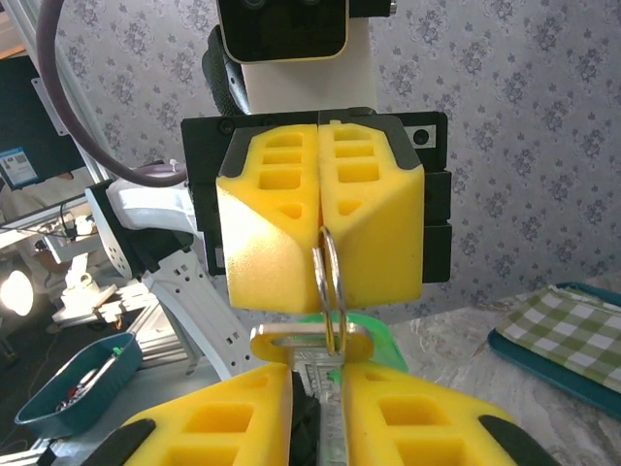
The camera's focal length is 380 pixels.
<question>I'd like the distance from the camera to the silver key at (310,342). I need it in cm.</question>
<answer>About 8.2 centimetres</answer>
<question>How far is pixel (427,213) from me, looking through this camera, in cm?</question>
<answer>About 14.6 centimetres</answer>
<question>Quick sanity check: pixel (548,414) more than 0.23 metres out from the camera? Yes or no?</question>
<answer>Yes</answer>
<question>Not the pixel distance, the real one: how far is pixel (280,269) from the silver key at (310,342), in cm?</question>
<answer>About 1.8 centimetres</answer>
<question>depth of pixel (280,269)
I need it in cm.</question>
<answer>About 7.8 centimetres</answer>
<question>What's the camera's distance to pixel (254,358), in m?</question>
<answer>About 0.464 metres</answer>
